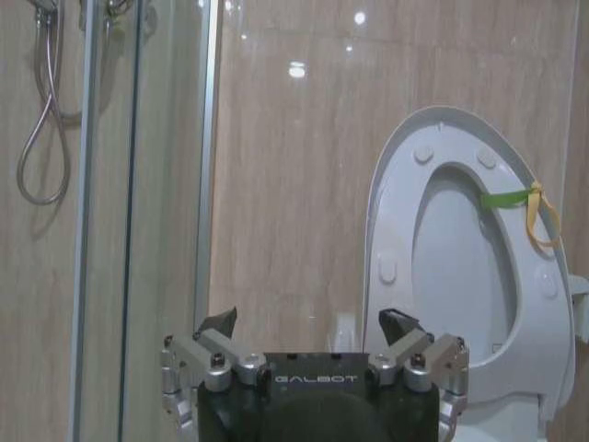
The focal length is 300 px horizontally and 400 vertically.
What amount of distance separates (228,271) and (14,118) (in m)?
0.731

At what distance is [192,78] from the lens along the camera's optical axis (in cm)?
77.8

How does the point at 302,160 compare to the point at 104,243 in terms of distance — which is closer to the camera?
the point at 104,243

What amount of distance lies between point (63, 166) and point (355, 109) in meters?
0.887

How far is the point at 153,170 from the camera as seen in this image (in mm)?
569

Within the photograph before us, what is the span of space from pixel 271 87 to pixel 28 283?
844 millimetres

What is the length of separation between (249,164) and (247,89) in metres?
0.171

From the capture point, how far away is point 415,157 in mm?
632

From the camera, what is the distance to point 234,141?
897mm

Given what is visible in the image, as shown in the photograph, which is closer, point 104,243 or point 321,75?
point 104,243

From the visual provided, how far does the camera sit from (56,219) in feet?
2.935

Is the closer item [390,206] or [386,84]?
[390,206]

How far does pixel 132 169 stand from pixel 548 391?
787 millimetres

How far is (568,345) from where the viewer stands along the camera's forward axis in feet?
1.742

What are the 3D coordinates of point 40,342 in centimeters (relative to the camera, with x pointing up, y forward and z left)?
(-26.6, 88.5, 75.2)

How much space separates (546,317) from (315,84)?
702 mm

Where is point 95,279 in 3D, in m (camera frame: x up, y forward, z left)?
(-0.058, 0.406, 0.272)

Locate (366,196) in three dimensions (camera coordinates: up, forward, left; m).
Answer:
(0.059, 0.891, -0.214)

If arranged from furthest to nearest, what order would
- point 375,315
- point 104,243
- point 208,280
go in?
point 208,280, point 375,315, point 104,243

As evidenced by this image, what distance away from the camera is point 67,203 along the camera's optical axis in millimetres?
896

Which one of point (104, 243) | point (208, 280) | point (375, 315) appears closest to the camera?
point (104, 243)

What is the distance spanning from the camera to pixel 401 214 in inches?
23.75

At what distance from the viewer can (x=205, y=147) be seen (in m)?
0.832
